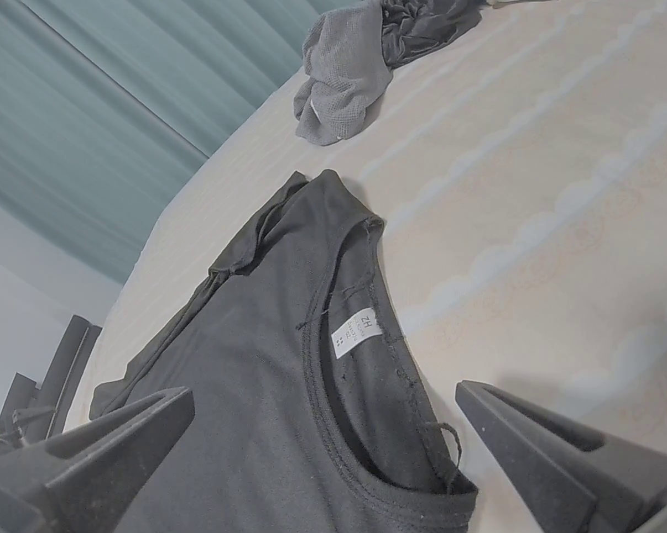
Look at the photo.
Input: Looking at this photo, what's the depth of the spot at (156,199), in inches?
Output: 65.7
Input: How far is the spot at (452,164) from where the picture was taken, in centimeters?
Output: 19.2
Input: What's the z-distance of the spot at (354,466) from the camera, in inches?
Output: 4.9
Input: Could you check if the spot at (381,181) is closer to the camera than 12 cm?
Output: No
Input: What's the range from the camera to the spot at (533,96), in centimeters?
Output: 16.7
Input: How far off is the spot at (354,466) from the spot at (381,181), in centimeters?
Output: 20.5
